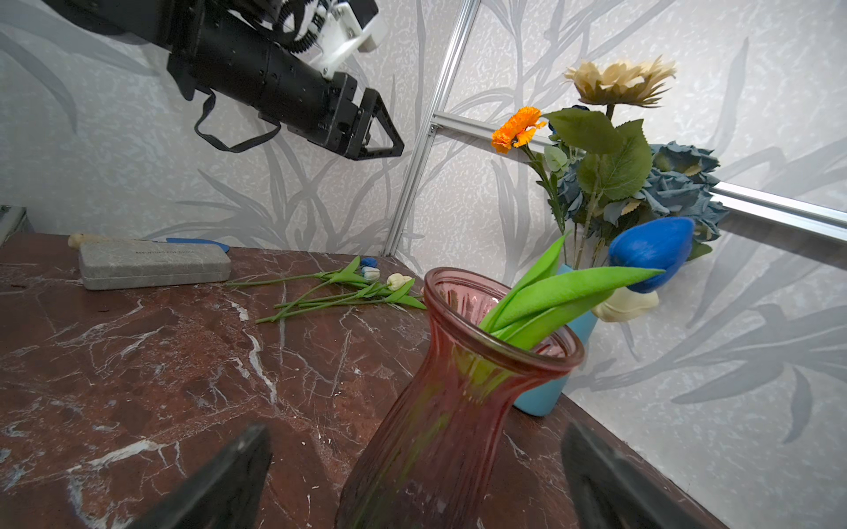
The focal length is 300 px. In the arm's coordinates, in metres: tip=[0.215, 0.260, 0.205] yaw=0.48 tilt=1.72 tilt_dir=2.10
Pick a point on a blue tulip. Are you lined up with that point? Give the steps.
Blue tulip: at (651, 252)
Going straight down, the gripper lands: below the image
Error right in the image ≈ 0.114 m
Error up in the image ≈ 0.080 m
Image right, in the arm's axes = (cos(yaw), sin(yaw)) = (cos(0.48), sin(0.48)) = (0.887, 0.462)
Image up, in the arm's axes = (-sin(yaw), cos(yaw)) = (-0.462, 0.887)
Move = error right × image right + error up × image up = 0.114 × (0.887, 0.462) + 0.080 × (-0.462, 0.887) = (0.064, 0.124) m
Goal = tip + move = (0.215, 0.260) + (0.064, 0.124) = (0.279, 0.384) m
Length of the move = √(0.064² + 0.124²) = 0.140 m
Lined up (within 0.02 m)? 0.140 ≥ 0.02, so no
